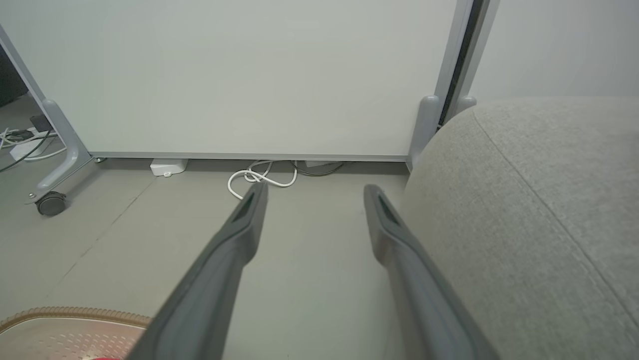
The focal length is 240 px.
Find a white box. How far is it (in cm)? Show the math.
Position in the image: (168, 167)
Edge pixels: (150, 167), (185, 168)
Apparent span = √((185 − 150)² + (168 − 167)²) = 35 px
Physical span ≈ 9.8 cm
Distance from the camera = focal length × physical span ÷ apparent span = 240 × 9.8 ÷ 35 = 67.2 cm
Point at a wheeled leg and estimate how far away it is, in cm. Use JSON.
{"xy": [50, 202], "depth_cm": 59.8}
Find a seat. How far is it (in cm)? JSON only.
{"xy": [524, 200], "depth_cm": 15.9}
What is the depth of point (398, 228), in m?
0.080
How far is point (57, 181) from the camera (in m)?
0.621
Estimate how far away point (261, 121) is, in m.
0.601
